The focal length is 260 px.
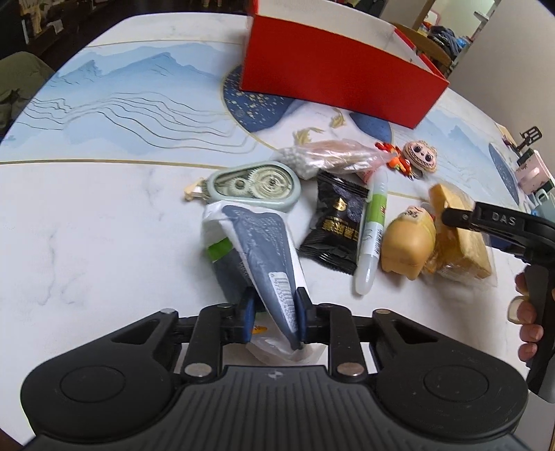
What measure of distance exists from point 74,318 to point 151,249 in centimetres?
8.7

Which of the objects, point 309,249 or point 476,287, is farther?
point 476,287

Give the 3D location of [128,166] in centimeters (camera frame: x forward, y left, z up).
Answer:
(21.2, 13.8, 6.1)

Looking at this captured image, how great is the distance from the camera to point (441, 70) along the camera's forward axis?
2.945ft

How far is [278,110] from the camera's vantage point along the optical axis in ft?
0.948

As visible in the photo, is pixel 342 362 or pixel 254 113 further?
pixel 254 113

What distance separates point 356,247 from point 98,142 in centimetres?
27.4

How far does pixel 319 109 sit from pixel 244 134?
0.384 ft

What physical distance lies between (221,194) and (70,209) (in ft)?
0.469

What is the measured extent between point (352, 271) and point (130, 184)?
0.209 metres

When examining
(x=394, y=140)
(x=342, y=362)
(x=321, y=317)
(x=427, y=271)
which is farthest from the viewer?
(x=394, y=140)

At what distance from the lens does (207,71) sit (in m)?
0.300

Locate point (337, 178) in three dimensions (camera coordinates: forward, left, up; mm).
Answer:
(210, -53, 44)

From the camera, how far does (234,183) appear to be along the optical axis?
0.694 ft

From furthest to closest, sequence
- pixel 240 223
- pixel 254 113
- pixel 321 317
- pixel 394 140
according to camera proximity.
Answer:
pixel 394 140 → pixel 254 113 → pixel 240 223 → pixel 321 317

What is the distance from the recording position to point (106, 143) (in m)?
0.217

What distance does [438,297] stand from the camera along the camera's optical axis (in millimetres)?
225

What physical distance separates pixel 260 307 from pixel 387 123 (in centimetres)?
33.8

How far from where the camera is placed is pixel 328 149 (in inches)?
8.75

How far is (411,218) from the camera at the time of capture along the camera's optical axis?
0.202 m

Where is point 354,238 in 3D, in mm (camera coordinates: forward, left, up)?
(201, -64, -6)

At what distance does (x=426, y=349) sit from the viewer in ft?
0.201

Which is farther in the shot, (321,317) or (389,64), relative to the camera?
(389,64)
